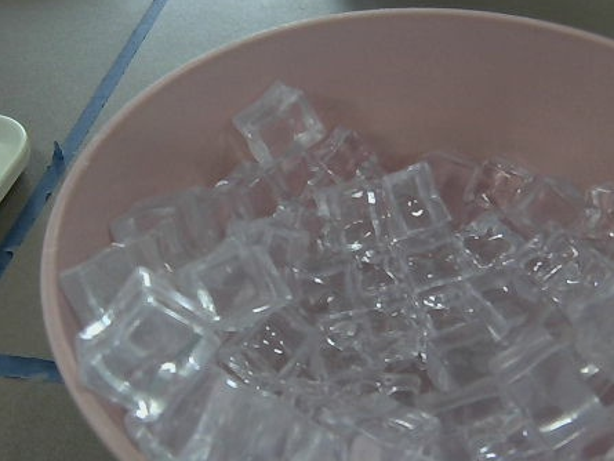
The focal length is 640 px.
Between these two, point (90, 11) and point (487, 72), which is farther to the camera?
point (90, 11)

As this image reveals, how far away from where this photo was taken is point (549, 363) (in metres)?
0.184

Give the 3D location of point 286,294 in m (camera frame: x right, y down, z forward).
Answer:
(-0.007, 0.021, 0.204)

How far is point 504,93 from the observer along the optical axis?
242 mm

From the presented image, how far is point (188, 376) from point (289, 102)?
115mm

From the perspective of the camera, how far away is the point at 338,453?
0.485 ft

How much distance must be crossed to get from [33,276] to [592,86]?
24.0 centimetres

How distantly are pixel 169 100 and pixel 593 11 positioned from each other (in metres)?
0.334

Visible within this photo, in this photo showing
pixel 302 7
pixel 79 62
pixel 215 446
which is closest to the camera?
pixel 215 446

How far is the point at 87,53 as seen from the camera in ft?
1.396

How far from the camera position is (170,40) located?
433 mm

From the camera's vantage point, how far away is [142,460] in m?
0.130

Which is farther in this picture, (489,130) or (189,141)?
(489,130)

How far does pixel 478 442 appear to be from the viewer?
175 mm

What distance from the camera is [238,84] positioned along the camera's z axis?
23.3 cm

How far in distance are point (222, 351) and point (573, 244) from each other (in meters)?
0.119

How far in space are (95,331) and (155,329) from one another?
0.015 meters

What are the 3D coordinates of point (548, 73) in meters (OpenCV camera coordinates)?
(0.086, -0.056, 0.232)

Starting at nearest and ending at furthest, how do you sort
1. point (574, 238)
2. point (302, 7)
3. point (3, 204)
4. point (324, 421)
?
point (324, 421) → point (574, 238) → point (3, 204) → point (302, 7)

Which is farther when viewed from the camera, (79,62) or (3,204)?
(79,62)

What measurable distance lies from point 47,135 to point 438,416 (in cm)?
27.6

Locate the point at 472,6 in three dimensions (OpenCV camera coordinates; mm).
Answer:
(113, -153, 447)

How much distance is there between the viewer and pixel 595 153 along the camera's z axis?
0.230 m
